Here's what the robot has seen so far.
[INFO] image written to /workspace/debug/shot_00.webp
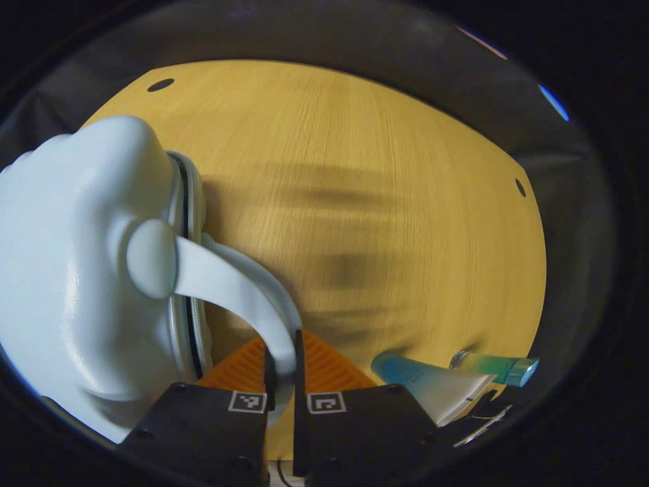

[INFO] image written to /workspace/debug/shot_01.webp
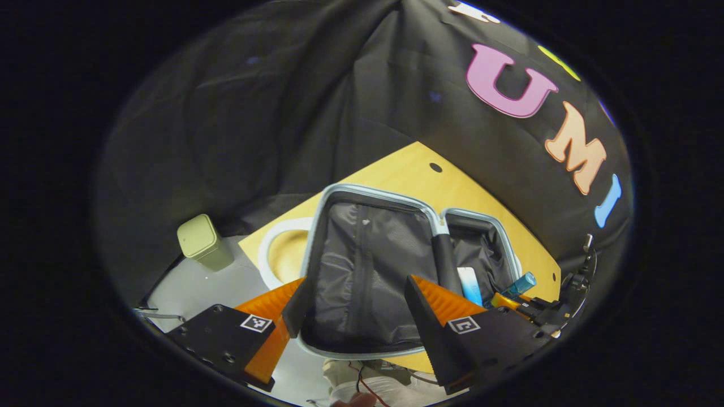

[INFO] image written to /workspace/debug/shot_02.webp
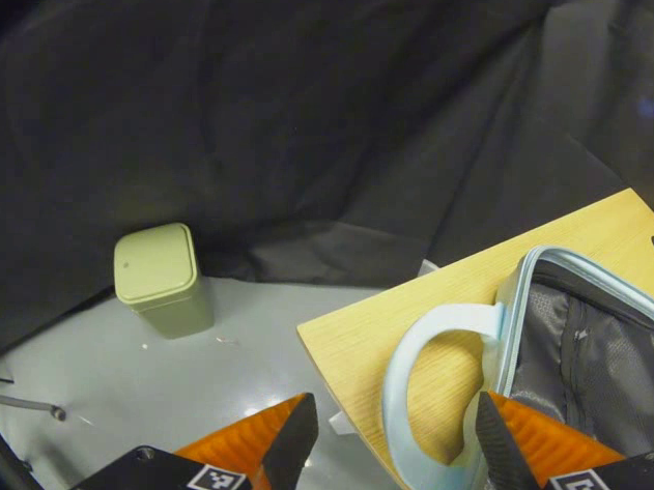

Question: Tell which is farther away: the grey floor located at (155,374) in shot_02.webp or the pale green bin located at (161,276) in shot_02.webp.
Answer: The grey floor

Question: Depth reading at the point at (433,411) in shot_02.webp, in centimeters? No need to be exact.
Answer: 17 cm

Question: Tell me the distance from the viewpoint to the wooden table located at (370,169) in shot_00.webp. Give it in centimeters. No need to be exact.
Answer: 27 cm

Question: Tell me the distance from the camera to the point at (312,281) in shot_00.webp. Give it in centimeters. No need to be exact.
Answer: 21 cm

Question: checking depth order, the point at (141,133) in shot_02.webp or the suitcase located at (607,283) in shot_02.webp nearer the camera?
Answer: The suitcase located at (607,283) in shot_02.webp

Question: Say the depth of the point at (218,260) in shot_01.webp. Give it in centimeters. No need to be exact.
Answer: 62 cm

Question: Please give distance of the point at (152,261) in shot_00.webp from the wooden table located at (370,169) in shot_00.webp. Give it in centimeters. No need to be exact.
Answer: 27 cm

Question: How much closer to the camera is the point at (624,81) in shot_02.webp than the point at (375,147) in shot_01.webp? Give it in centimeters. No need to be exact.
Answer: 48 cm

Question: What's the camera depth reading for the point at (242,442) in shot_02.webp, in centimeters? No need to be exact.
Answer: 9 cm

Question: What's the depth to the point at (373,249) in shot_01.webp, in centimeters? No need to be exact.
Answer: 27 cm

